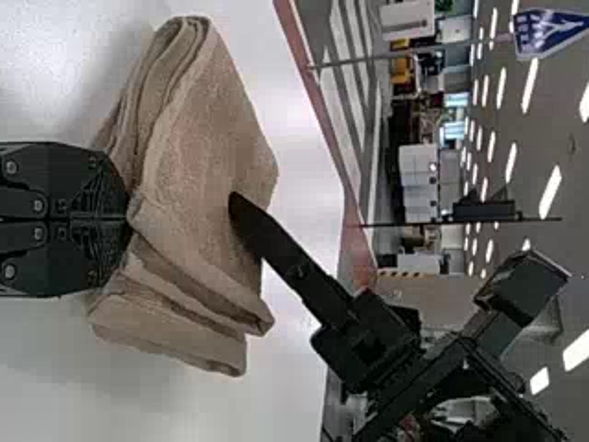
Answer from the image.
Query: what is the distance from camera to the point at (420, 150) minus the distance to the point at (365, 174)
Result: 1.86 metres more distance.
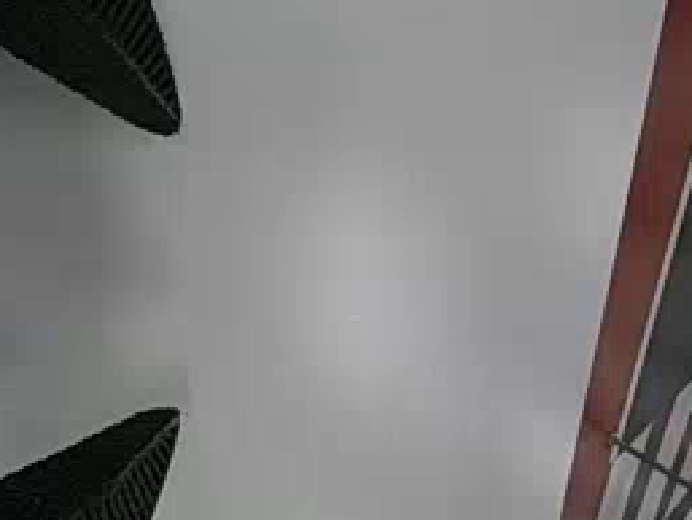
Query: what is the distance from camera to the point at (690, 286) minus the distance to the point at (254, 25)
Result: 3.04 metres more distance.
